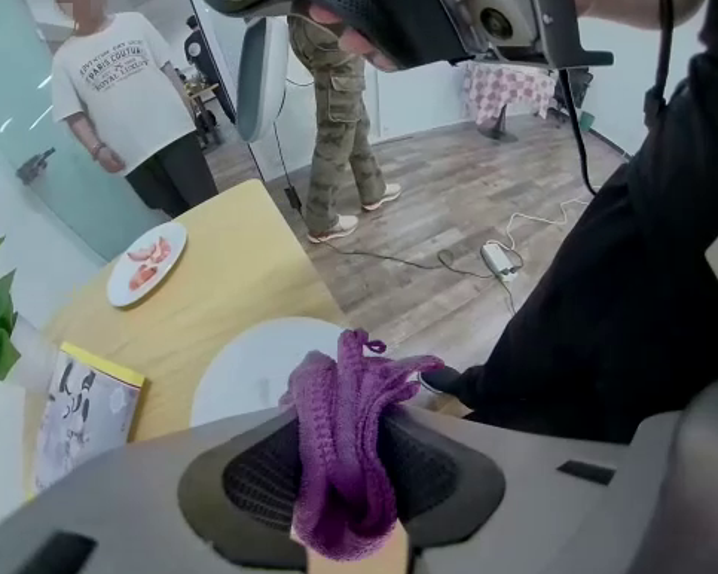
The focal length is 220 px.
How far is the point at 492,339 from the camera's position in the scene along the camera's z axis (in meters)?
0.895

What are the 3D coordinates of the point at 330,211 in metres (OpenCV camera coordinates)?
(-0.147, -0.404, 1.162)

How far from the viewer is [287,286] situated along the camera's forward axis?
0.688ft

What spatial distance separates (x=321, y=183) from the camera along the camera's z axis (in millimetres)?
1040

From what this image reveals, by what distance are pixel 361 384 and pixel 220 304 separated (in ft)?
0.588

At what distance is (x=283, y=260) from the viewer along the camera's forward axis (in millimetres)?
229

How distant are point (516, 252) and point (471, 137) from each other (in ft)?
5.013

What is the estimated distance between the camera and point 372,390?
3.74 inches

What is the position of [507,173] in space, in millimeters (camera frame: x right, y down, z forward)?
(1215, -918, 1559)

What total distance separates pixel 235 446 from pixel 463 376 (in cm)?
81.0

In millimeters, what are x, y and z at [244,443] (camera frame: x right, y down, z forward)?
(-37, 52, 59)

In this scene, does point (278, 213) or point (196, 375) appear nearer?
point (196, 375)

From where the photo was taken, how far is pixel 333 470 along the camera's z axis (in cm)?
7.8

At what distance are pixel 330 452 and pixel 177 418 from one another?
0.160 metres

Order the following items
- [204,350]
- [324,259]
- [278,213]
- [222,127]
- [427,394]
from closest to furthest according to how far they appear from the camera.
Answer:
[204,350] < [278,213] < [427,394] < [324,259] < [222,127]

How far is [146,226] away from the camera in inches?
41.90

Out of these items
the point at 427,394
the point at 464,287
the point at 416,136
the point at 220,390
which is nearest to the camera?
the point at 220,390

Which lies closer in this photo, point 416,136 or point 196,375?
point 196,375

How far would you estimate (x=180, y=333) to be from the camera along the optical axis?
0.185 m

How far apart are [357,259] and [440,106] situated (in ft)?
6.634

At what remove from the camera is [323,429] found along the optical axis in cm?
8.6

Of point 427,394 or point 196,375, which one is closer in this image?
point 196,375

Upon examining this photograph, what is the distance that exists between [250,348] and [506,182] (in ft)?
6.546
